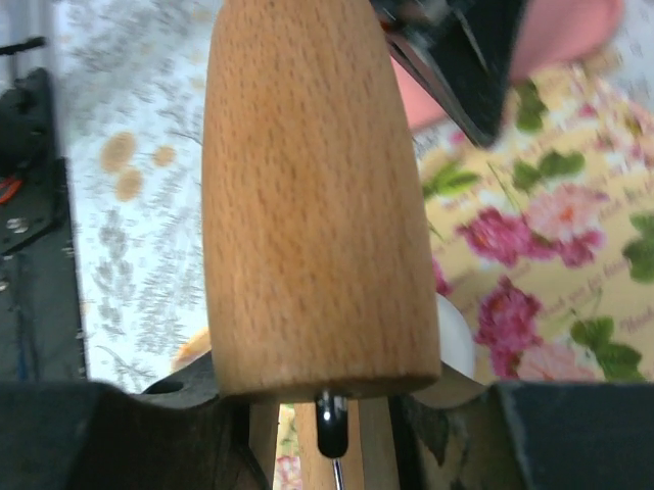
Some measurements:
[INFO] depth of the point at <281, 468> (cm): 23.6
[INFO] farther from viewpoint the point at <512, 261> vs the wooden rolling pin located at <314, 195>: point at <512, 261>
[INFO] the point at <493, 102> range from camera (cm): 23.1
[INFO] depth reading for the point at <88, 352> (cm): 32.1
